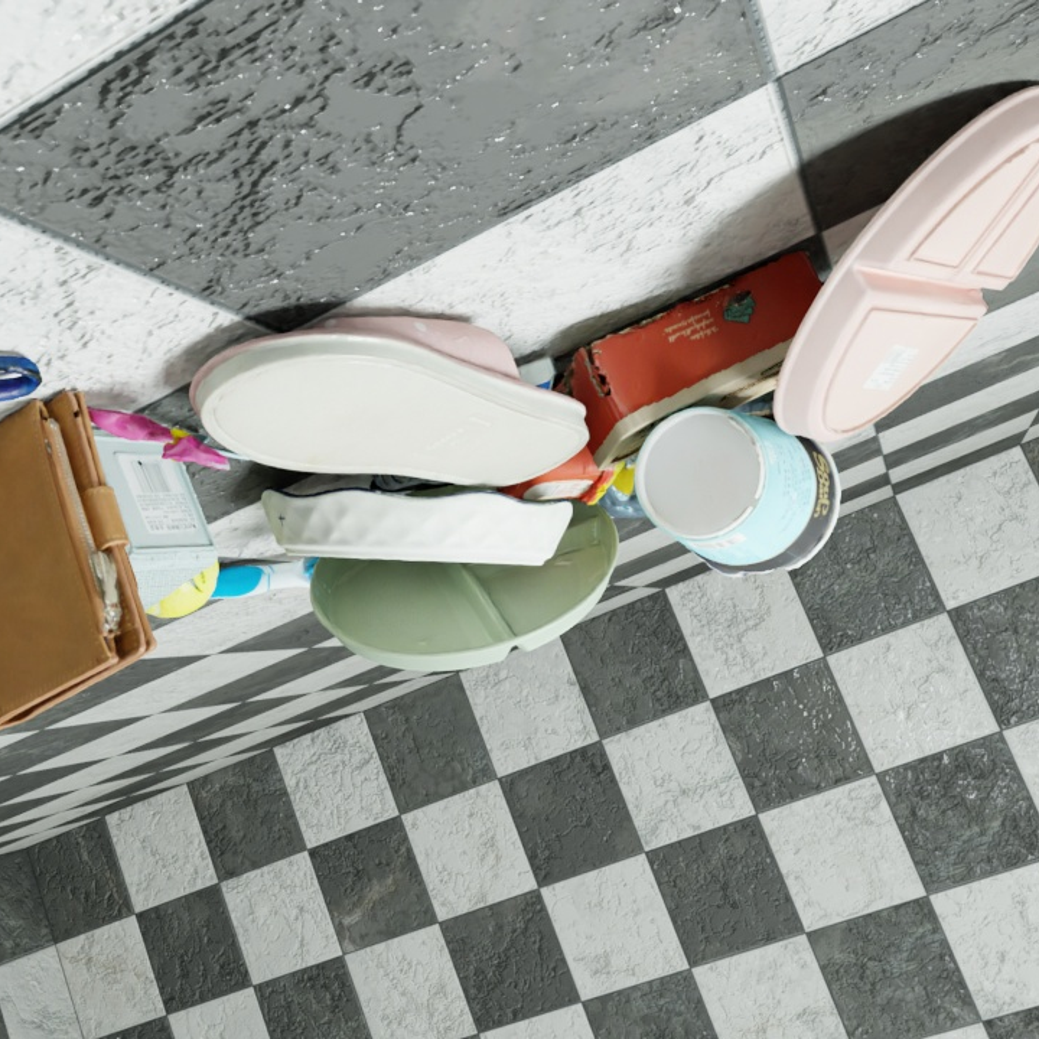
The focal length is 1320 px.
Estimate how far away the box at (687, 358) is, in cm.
83.4
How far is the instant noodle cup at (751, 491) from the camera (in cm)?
80.8
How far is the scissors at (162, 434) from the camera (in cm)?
67.3
